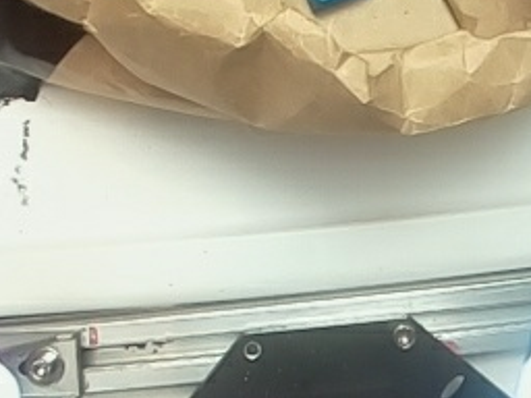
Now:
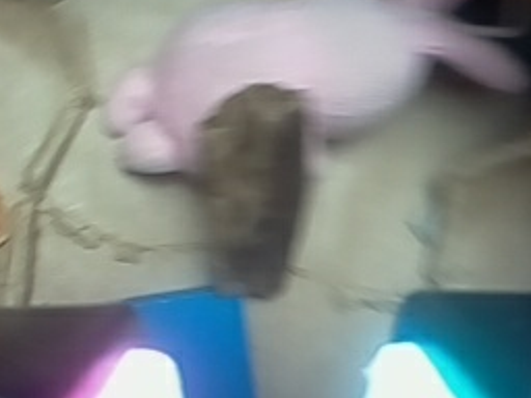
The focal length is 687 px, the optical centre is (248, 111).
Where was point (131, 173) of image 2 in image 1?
out of view
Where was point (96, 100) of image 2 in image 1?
out of view
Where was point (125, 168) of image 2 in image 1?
out of view
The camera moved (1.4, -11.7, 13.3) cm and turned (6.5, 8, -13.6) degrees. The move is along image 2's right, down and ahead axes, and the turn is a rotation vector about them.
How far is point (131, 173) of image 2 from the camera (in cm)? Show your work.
In image 1: out of view, so can't triangulate
Depth by eye: about 18.8 cm
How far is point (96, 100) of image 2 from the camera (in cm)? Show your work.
In image 1: out of view, so can't triangulate
Depth by eye: about 19.0 cm
